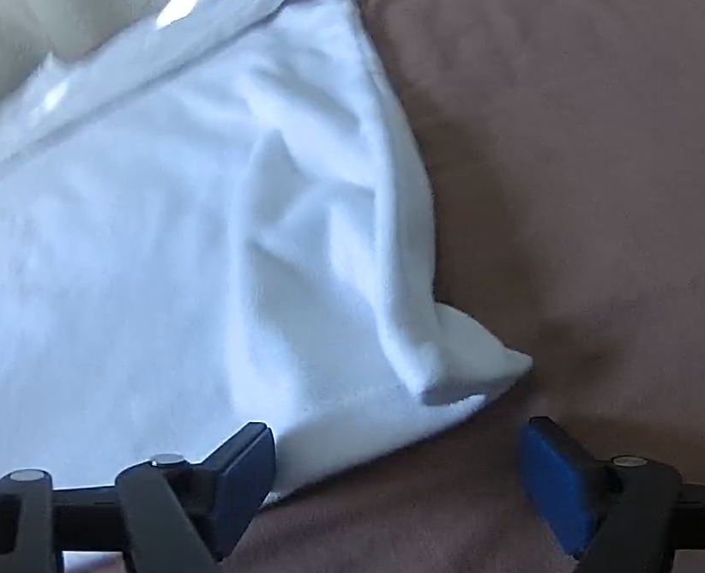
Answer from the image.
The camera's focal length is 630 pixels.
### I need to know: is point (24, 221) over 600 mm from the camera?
no

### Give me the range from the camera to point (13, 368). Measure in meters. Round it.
0.25 m

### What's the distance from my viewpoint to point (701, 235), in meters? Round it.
0.15 m

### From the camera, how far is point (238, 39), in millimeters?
437 mm

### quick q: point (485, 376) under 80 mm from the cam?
no

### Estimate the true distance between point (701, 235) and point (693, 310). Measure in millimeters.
27 mm

